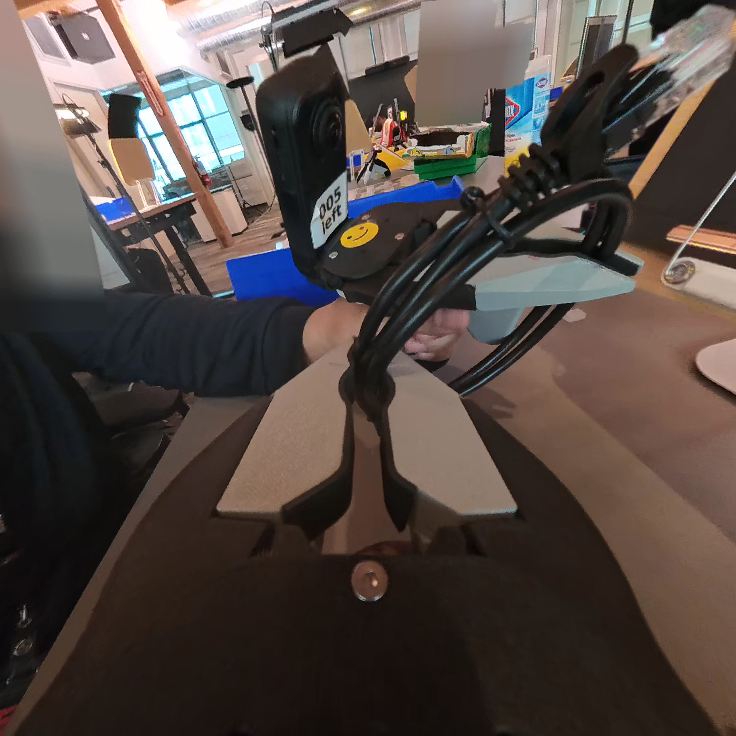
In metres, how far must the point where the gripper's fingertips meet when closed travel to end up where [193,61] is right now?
7.232

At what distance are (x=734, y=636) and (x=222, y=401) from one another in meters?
0.361

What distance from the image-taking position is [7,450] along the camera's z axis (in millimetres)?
273

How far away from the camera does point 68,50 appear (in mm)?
4143

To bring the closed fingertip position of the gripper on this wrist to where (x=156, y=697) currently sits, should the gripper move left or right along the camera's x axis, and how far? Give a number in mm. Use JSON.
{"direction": "left", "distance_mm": 26}

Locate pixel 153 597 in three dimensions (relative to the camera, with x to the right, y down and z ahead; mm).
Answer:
(-35, 38, 51)

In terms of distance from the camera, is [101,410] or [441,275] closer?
[441,275]

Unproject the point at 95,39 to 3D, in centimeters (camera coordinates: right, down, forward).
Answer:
(-378.5, -456.3, 429.2)

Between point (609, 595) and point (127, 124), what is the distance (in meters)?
2.697

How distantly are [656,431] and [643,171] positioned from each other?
0.161 m

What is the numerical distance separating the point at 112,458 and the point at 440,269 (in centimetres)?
45.1

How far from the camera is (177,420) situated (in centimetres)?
164.2

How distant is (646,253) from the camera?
183 millimetres

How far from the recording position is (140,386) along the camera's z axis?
0.481 meters

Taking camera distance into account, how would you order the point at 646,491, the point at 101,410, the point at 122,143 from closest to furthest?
1. the point at 646,491
2. the point at 101,410
3. the point at 122,143

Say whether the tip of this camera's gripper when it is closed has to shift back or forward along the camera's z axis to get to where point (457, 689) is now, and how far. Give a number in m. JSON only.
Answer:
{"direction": "back", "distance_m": 0.113}

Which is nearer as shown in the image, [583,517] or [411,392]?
[583,517]

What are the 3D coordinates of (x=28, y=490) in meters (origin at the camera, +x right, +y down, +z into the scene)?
(-0.309, 0.112, 0.281)

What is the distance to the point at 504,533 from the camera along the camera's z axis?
6.0cm

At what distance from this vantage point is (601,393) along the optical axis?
220 mm

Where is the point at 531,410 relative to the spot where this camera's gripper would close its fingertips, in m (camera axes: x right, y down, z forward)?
(0.118, 0.045, 0.069)

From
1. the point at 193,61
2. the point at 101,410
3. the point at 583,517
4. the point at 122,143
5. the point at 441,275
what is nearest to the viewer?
the point at 583,517

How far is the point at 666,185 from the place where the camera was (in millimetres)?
178

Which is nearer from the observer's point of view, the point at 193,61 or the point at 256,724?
the point at 256,724

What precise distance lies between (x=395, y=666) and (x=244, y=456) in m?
0.051

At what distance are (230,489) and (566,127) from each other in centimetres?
12.0

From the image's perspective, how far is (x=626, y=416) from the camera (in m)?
0.201
